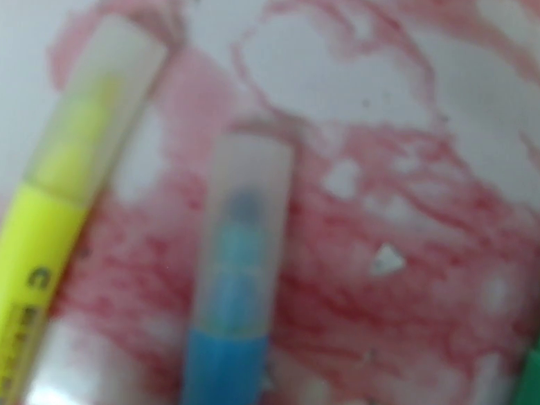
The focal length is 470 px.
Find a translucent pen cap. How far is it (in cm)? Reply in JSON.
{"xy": [248, 195], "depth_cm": 8.6}
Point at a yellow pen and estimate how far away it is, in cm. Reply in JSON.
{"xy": [122, 60], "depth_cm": 8.6}
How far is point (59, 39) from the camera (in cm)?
9.3
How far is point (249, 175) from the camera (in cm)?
8.7
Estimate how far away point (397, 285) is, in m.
0.092
